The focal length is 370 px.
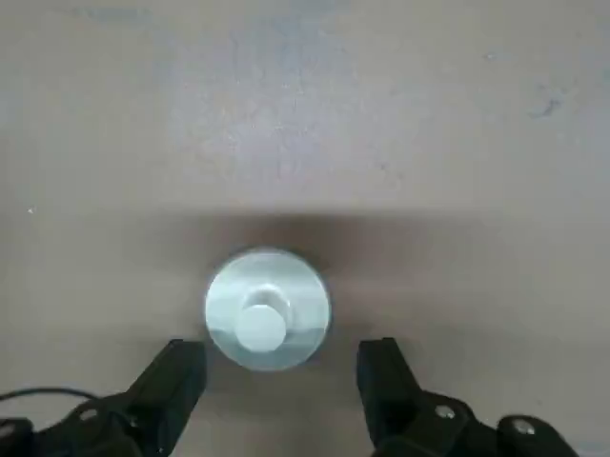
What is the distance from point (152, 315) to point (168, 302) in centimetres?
1.1

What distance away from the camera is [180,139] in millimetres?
173

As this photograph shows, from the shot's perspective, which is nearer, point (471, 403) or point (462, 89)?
point (462, 89)

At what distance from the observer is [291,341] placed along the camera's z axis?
175 mm

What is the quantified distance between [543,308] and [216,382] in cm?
17.0

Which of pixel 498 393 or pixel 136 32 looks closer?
pixel 136 32

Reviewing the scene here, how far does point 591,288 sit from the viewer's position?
18.1cm

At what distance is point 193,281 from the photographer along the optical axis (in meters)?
0.18

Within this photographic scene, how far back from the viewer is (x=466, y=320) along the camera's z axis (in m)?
0.18

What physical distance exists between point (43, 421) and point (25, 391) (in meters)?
0.02

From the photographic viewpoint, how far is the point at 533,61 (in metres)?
0.17

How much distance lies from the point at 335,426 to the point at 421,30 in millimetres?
199

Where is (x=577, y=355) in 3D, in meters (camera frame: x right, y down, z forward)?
(0.137, 0.063, 0.186)

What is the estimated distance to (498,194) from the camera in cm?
17.5

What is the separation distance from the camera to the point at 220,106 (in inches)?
6.74

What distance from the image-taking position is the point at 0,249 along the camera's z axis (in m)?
0.18

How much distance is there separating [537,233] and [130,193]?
198 millimetres

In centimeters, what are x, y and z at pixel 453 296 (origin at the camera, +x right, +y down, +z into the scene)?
(7.2, 3.2, 18.2)

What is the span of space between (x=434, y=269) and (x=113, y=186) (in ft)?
0.53

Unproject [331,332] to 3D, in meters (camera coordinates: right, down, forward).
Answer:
(0.012, 0.051, 0.186)
